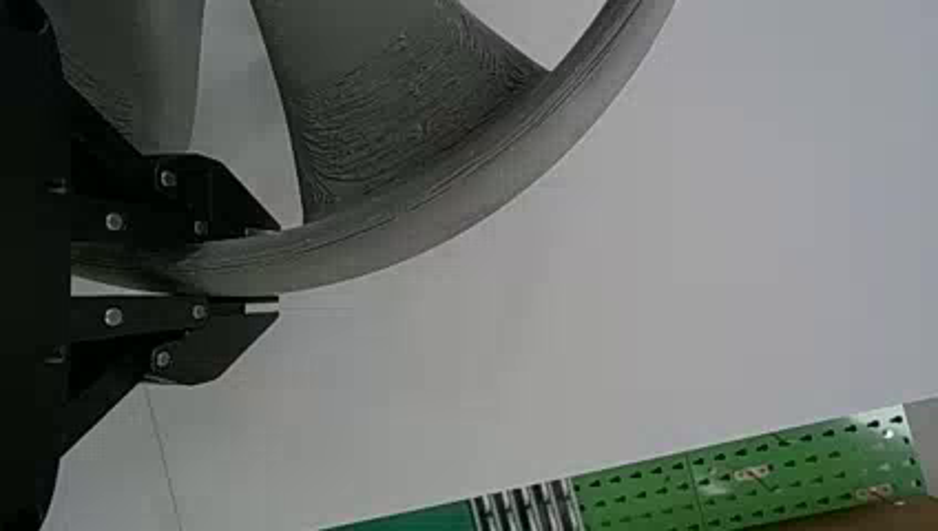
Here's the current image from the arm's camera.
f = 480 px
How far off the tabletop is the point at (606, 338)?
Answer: 0.0 cm.
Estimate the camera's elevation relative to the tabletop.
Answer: 28.7 cm.
